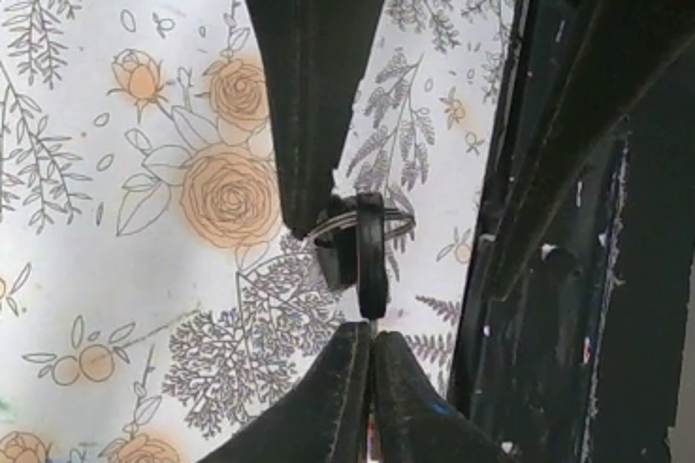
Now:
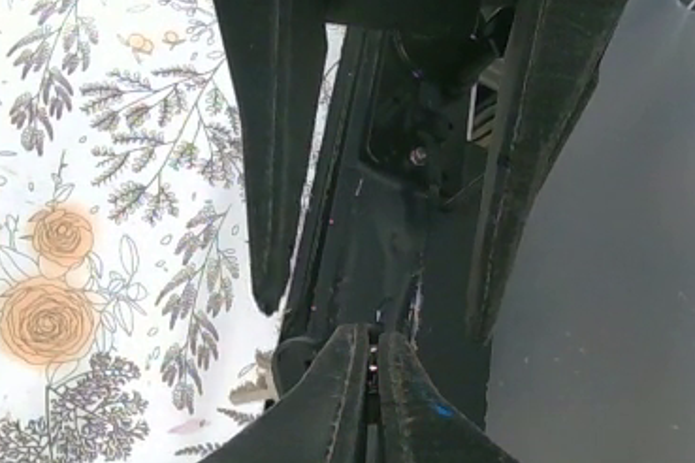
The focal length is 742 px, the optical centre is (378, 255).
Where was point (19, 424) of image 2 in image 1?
[212, 316]
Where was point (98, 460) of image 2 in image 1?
[296, 354]
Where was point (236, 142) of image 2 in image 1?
out of view
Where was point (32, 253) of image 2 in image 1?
[210, 114]
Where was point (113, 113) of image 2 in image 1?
out of view
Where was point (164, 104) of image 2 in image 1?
out of view
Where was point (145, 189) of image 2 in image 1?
hidden
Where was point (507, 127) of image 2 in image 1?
moved
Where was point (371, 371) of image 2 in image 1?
on the gripper
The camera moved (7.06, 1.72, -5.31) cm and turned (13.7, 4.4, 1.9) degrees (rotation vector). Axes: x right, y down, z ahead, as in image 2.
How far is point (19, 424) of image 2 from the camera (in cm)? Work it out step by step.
In image 1: (212, 316)
Lens distortion: small
Without the rotation = (212, 316) rotated by (-13.7, -4.4, -1.9) degrees = (146, 512)
Shift in x = 146 - 19 = 127 px
Pixels from centre = 146 - 378 = -232 px
Depth = (focal length * move right - pixels from centre * move ahead) / shift = (742 * 7.06 - (-232) * (-5.31)) / 127 = (5238.52 - 1231.92) / 127 = 4006.6 / 127 = 31.5 cm
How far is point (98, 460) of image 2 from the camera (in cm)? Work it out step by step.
In image 1: (296, 354)
Lens distortion: small
Without the rotation = (296, 354) rotated by (-13.7, -4.4, -1.9) degrees = (237, 551)
Shift in x = 237 - 98 = 139 px
Pixels from centre = 237 - 378 = -141 px
Depth = (focal length * move right - pixels from centre * move ahead) / shift = (742 * 7.06 - (-141) * (-5.31)) / 139 = (5238.52 - 748.71) / 139 = 4489.81 / 139 = 32.3 cm
